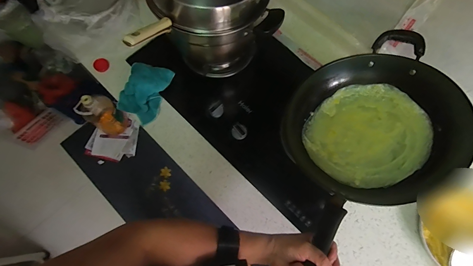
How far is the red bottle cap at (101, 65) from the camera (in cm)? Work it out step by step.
Opposite edges: (92, 65), (109, 65)
Real size ≈ 5.0 cm
Size in pixels = 109 - 92 = 17 px
Focal length ≈ 260 px
Distance = focal length · real size / size in pixels = 260 · 5.0 / 17 = 76.5 cm
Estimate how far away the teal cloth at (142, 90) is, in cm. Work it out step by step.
Opposite edges: (165, 68), (141, 125)
Real size ≈ 17.1 cm
Size in pixels = √((165 - 141)² + (125 - 68)²) = 62 px
Distance = focal length · real size / size in pixels = 260 · 17.1 / 62 = 71.7 cm
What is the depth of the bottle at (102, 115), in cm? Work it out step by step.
Opposite edges: (80, 97), (126, 128)
Real size ≈ 30.6 cm
Size in pixels = √((126 - 80)² + (128 - 97)²) = 55 px
Distance = focal length · real size / size in pixels = 260 · 30.6 / 55 = 144.7 cm
